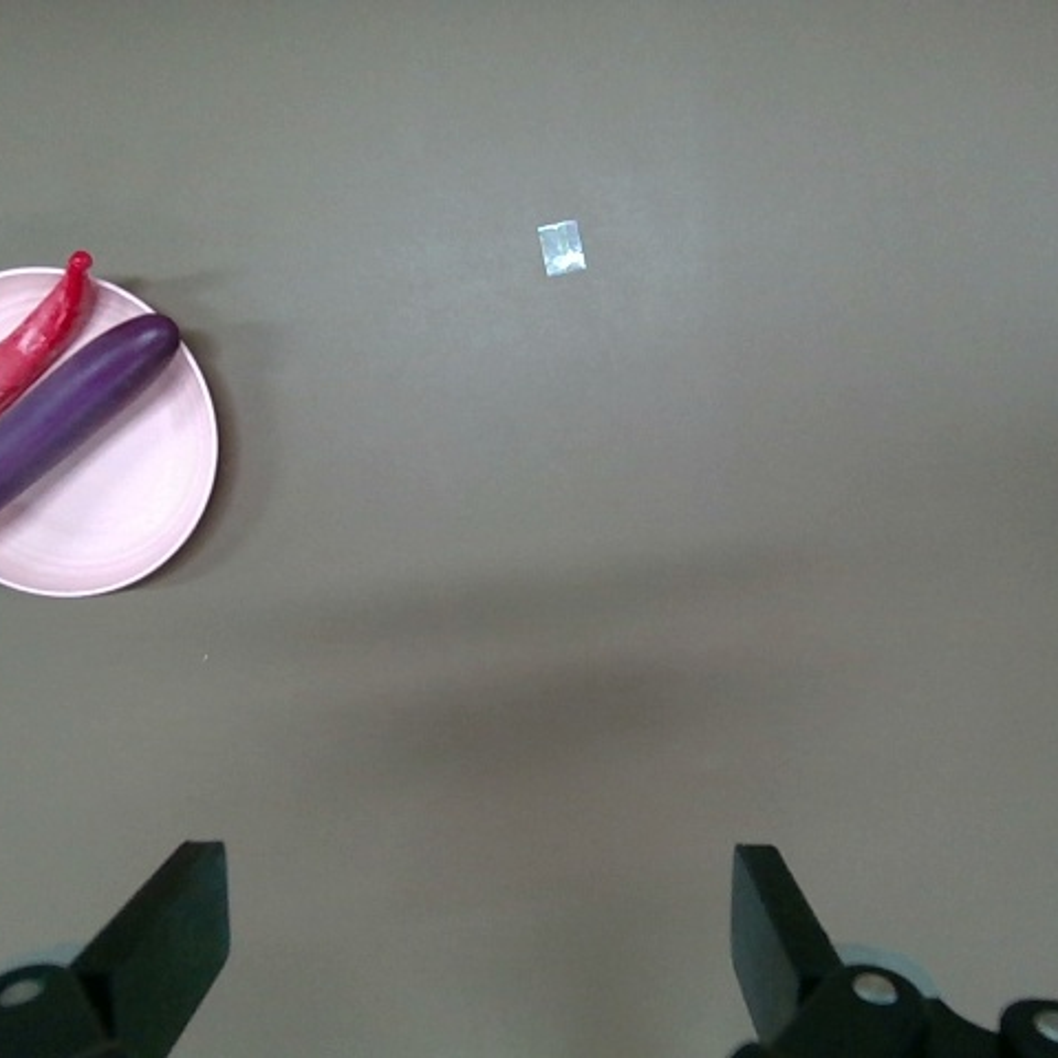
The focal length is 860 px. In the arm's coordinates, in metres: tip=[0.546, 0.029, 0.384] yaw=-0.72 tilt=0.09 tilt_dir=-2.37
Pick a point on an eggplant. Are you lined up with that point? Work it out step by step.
Eggplant: at (102, 375)
Going straight down, the gripper lands at: (526, 525)
Offset right in the image ≈ -0.243 m
Offset up in the image ≈ 0.100 m
Image right, in the arm's axes = (cos(yaw), sin(yaw)) = (cos(-0.72), sin(-0.72)) = (0.752, -0.659)
Image up, in the arm's axes = (-sin(yaw), cos(yaw)) = (0.659, 0.752)
Move = offset right · image right + offset up · image up = -0.243 · (0.752, -0.659) + 0.100 · (0.659, 0.752) = (-0.117, 0.235) m
Target = tip + move = (0.546, 0.029) + (-0.117, 0.235) = (0.429, 0.264) m
Length of the move = √((-0.117)² + 0.235²) = 0.263 m
Lined up (within 0.02 m)? 0.263 ≥ 0.02, so no
